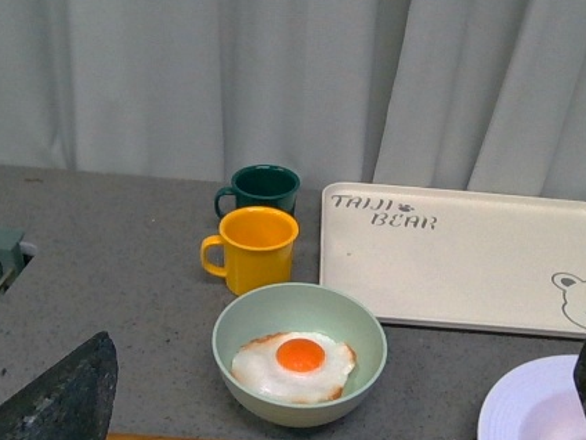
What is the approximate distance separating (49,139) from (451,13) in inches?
21.15

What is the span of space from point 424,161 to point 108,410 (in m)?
0.671

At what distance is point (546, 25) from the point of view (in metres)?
0.617

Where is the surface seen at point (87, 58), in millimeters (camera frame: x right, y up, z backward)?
(-252, 198, -687)

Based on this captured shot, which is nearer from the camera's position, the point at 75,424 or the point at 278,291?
the point at 75,424

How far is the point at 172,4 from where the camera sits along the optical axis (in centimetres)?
64.5

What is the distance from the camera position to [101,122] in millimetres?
731

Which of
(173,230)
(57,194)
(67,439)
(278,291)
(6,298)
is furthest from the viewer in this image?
(57,194)

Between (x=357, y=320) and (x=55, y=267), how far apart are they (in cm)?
32.8

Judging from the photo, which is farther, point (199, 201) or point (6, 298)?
point (199, 201)

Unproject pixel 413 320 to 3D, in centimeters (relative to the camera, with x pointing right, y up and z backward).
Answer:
(11.5, -9.5, -52.1)

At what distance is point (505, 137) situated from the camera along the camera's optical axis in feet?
2.275

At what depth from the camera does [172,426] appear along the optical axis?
1.330 feet

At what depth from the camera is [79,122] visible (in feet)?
2.410

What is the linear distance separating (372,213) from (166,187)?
0.277 metres

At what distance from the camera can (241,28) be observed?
2.184 feet

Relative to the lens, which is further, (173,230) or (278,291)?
(173,230)

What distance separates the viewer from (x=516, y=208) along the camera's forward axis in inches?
29.16

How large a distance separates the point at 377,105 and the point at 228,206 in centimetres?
22.7

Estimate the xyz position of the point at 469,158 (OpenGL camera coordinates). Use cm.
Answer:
(23.2, 8.0, -73.2)

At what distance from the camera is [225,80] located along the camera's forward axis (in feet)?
2.292

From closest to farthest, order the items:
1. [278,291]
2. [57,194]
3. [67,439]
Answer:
[67,439], [278,291], [57,194]

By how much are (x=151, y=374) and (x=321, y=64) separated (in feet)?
1.337
